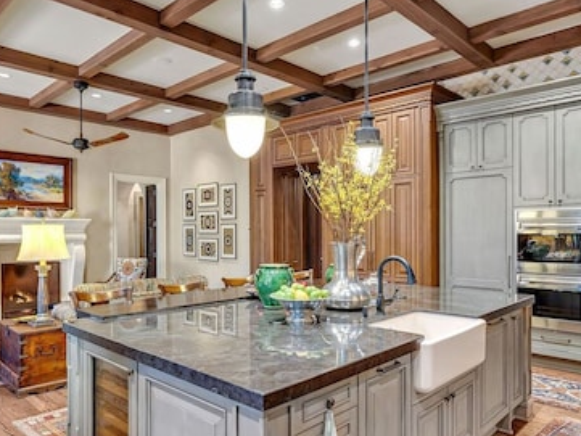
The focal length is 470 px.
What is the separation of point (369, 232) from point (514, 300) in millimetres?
2401

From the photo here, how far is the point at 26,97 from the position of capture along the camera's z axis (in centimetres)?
648

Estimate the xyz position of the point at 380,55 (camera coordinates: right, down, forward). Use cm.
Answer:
(94, -169, 501)

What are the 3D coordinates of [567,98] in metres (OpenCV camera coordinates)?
(2.40, -1.03, 4.16)

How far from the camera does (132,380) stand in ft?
5.97

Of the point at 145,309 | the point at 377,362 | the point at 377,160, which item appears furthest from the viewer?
the point at 377,160

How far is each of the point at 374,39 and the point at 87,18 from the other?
2.60 m

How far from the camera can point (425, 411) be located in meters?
2.02

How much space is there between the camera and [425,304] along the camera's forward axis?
9.21 feet

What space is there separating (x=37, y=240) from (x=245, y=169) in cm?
368

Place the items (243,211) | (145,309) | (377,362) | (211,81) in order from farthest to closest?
(243,211)
(211,81)
(145,309)
(377,362)

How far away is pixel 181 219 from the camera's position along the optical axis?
823 centimetres

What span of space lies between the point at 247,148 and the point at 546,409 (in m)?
2.84

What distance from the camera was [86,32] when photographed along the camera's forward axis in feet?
14.4

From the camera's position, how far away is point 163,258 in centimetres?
839

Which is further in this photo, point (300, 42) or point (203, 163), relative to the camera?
point (203, 163)

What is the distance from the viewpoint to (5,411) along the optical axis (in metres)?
3.31

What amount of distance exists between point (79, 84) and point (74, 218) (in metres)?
2.37

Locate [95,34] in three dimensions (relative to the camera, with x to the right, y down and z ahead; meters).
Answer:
(-1.82, -1.70, 4.42)

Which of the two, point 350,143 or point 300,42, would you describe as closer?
point 350,143

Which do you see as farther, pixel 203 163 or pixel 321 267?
pixel 203 163

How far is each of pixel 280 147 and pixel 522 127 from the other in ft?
9.59

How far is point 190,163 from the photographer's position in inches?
315
